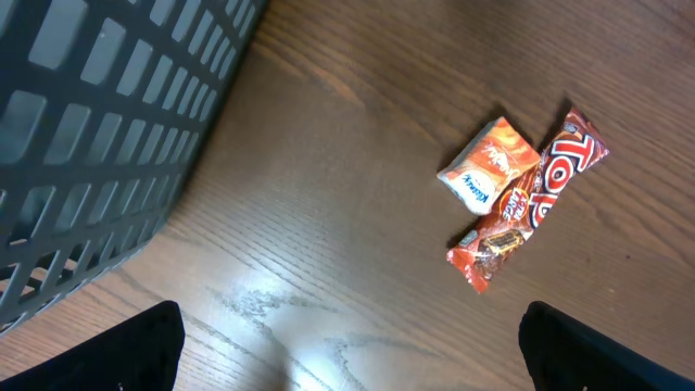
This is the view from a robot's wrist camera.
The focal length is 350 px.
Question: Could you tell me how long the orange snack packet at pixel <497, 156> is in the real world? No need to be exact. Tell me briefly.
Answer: That's around 74 millimeters.

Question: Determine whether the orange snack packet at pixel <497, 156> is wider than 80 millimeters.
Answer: no

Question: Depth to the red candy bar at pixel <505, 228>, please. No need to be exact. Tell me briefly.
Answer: Maybe 312 millimeters.

